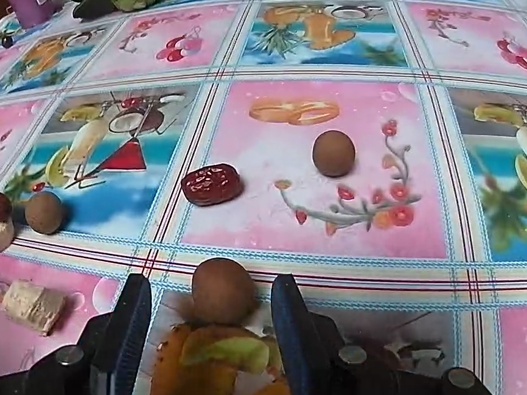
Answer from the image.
[request] Tell me the width of the round brown fruit at (x=223, y=290) in the real world.
[reply] Probably around 2.3 cm.
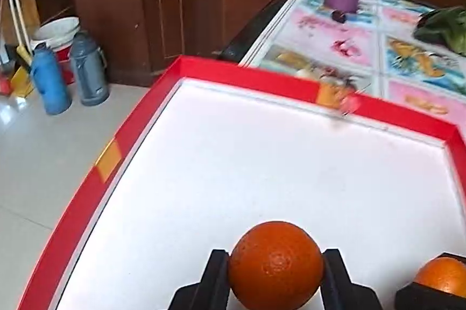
[request] Tell me the width of the orange fruit at (x=275, y=265) in the real world.
[reply] Probably around 3.3 cm.
